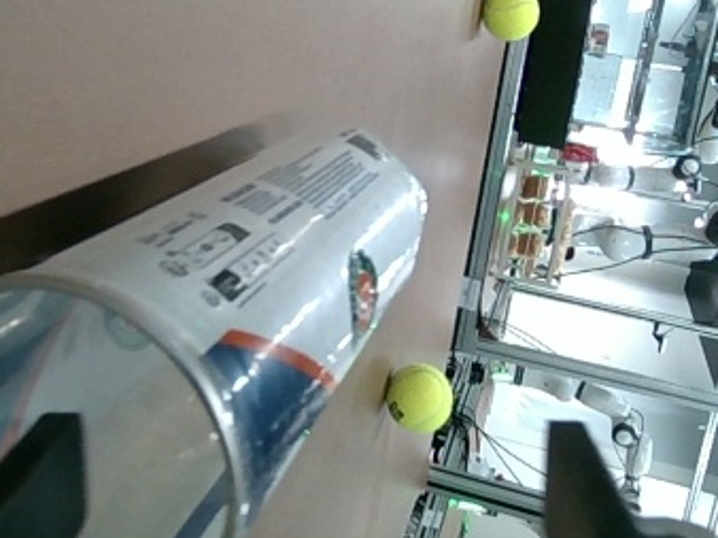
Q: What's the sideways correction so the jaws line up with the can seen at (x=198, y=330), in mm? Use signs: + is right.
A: -22
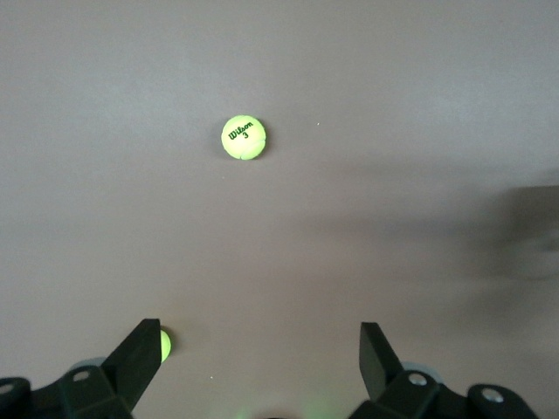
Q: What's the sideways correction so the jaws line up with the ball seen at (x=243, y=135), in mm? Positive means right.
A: -49
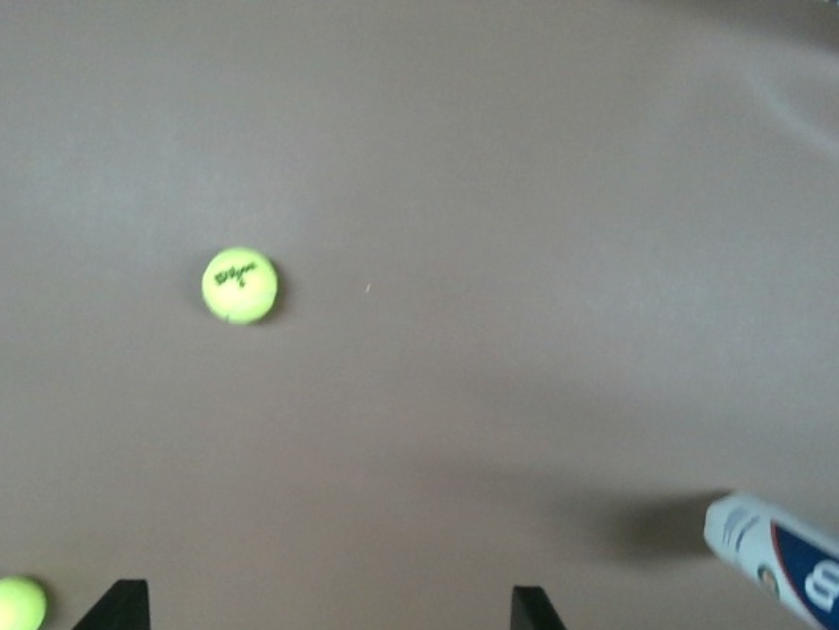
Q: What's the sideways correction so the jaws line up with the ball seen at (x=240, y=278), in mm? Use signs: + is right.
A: -108
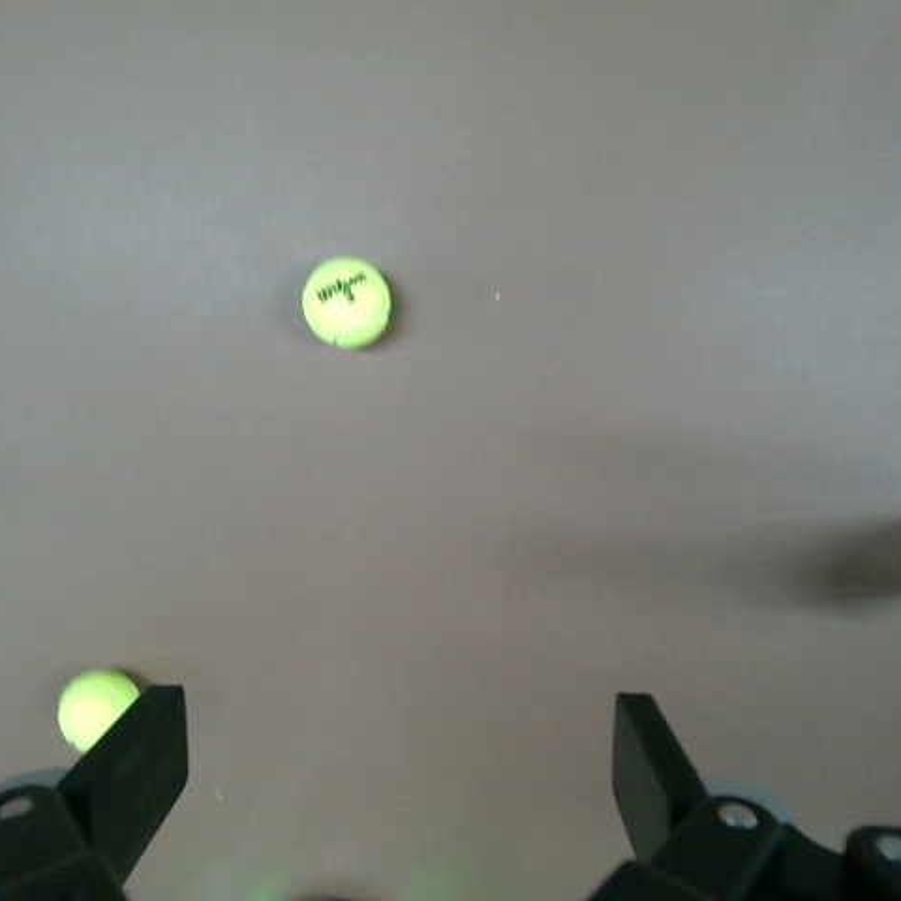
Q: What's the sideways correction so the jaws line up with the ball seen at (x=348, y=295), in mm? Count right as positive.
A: -65
